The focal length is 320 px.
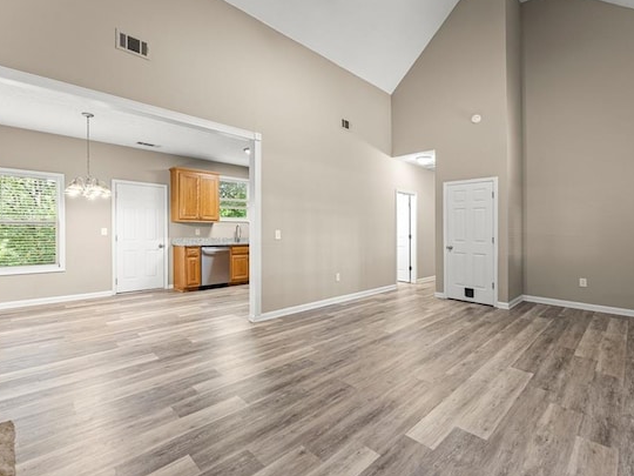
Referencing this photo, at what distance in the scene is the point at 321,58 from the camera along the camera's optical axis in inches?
198

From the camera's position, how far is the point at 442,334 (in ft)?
12.3

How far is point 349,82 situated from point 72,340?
5.32m

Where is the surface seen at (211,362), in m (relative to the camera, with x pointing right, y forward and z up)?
(-0.96, 2.99, -1.14)

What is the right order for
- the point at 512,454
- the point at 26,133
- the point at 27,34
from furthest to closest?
the point at 26,133
the point at 27,34
the point at 512,454

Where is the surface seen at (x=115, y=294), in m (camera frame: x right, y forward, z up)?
(-3.82, 6.21, -1.06)

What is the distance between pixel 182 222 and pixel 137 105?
14.0ft

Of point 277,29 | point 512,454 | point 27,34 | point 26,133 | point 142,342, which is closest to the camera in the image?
point 512,454

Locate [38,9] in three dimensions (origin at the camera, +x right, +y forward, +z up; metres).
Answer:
(-2.31, 2.69, 1.89)

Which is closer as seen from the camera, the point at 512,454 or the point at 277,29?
the point at 512,454

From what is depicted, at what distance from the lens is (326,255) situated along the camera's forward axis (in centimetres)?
520

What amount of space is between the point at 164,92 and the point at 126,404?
293 centimetres

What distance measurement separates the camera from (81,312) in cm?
486

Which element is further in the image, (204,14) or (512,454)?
(204,14)

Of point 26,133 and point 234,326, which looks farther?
point 26,133

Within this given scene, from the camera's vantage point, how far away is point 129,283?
643cm

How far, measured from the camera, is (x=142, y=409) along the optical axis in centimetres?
221

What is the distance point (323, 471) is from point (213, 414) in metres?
0.88

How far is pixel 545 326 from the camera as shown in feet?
13.2

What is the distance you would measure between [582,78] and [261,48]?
4.77m

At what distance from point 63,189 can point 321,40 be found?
495cm

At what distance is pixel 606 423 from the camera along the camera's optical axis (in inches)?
78.9

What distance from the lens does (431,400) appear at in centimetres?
230
